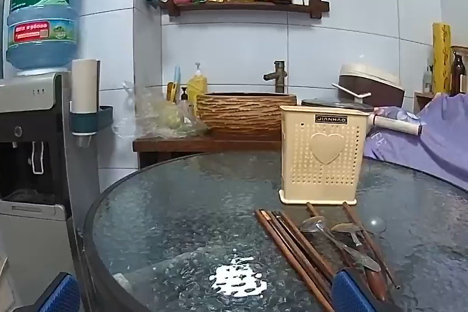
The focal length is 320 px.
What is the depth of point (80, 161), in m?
1.014
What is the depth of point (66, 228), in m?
0.937
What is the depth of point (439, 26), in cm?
103.6
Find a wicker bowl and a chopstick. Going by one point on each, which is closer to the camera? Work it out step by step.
Wicker bowl: at (246, 115), depth ≈ 104.0 cm
Chopstick: at (262, 217), depth ≈ 44.7 cm
Comparison: 44.7 < 104.0
Closer: chopstick
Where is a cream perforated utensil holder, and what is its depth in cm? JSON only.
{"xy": [322, 141], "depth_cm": 46.8}
